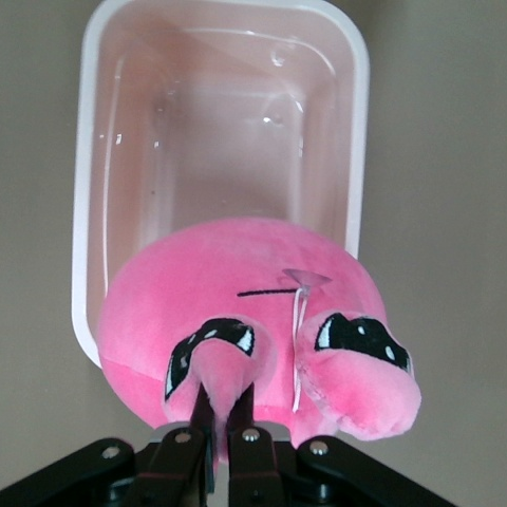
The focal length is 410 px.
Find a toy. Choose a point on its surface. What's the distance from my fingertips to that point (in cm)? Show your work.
Where the fingertips would meet: pixel (227, 403), depth ≈ 16.4 cm
Toy: pixel (231, 303), depth ≈ 19.7 cm
Forward = object depth - fingertip depth = 19.7 - 16.4 = 3.3 cm
Right of the fingertips ≈ 0.0 cm
Down from the fingertips ≈ -3.6 cm
Total distance = √(forward² + right² + down²) = √(3.3² + 0.0² + (-3.6)²) = 4.9 cm
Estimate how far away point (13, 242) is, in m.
0.467
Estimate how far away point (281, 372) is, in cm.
17.0
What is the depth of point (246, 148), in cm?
47.6
